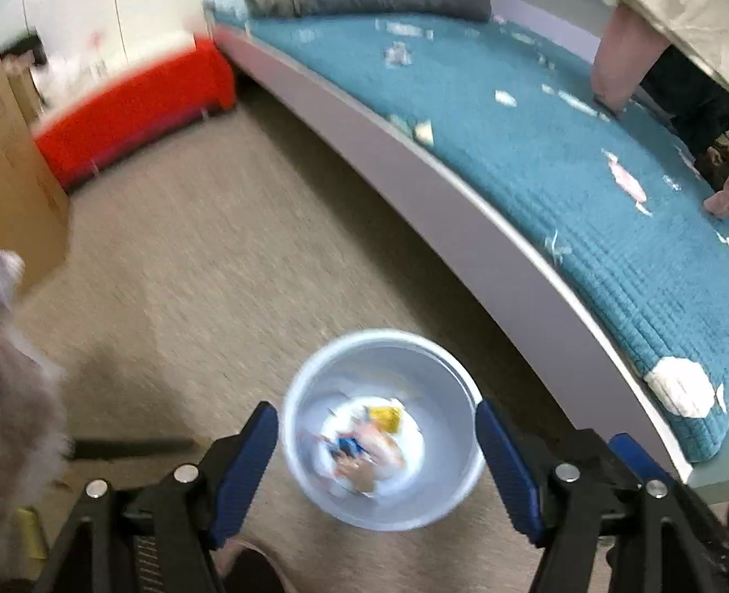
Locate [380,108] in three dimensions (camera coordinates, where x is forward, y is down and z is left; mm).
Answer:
(440, -277, -22)

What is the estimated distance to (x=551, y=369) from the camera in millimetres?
363

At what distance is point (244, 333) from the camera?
2.272ft

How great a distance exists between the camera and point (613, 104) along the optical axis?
0.54 metres

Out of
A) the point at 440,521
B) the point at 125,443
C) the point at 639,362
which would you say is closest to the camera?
the point at 639,362

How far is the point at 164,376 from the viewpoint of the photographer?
626 mm

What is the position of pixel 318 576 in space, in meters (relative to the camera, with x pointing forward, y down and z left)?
(0.451, 0.507, 0.090)

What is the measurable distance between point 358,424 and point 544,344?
1.169ft

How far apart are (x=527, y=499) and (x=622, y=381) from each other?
1.009ft

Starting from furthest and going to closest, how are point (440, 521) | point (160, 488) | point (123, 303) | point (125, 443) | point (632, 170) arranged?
point (123, 303) > point (440, 521) > point (632, 170) > point (125, 443) > point (160, 488)

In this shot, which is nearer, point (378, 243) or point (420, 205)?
point (420, 205)

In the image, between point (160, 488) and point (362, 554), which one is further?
point (362, 554)

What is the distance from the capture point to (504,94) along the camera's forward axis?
497mm

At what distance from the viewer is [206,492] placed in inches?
2.61

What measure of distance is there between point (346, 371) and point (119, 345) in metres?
0.60

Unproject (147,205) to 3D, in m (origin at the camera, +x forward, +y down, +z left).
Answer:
(0.885, -0.301, 0.692)

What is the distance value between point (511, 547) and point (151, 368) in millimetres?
858

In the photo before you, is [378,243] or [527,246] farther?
[378,243]

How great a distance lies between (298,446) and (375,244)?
56.8cm

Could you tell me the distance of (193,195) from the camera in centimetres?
90.5

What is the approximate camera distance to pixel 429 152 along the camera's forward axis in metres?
0.40

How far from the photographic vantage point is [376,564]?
0.47m

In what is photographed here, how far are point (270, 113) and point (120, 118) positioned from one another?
1.945 ft
